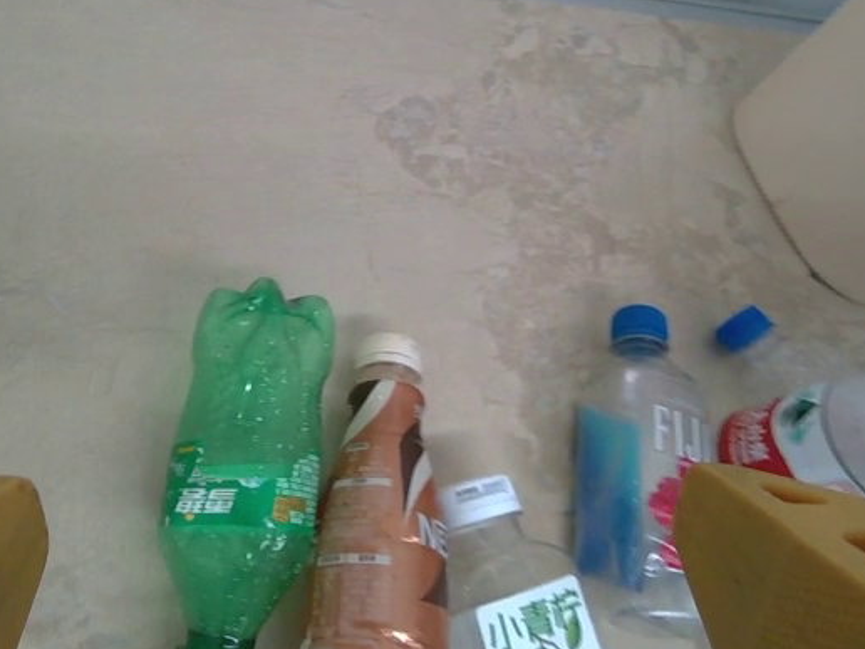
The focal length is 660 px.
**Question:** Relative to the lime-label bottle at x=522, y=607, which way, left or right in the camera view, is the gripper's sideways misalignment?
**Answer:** left

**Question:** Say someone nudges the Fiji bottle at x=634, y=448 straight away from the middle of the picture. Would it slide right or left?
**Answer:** right

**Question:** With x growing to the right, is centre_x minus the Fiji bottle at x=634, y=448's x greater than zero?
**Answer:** no

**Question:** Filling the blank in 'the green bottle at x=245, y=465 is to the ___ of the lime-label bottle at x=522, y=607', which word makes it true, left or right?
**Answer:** left

